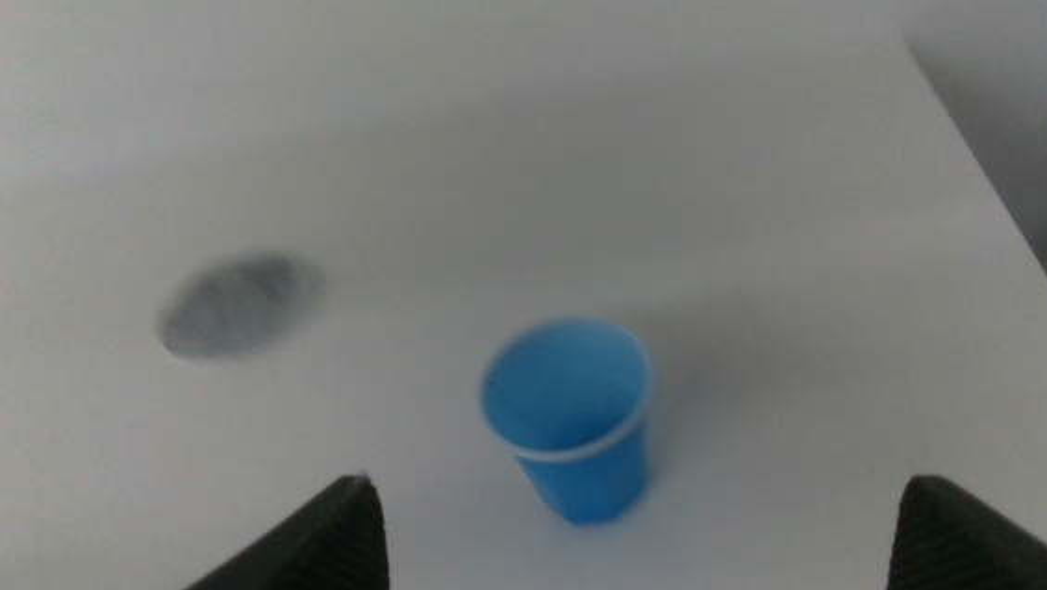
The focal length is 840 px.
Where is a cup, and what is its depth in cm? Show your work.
Location: (569, 375)
Endpoints: (558, 513), (571, 319)
Apparent size = √((571 - 558)² + (513 - 319)²) = 194 px
Actual size ≈ 8.1 cm
Depth = focal length · actual size / apparent size = 840 · 8.1 / 194 = 35.1 cm
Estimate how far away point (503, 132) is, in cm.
60.0
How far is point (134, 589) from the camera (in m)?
0.378
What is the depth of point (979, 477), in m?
0.345
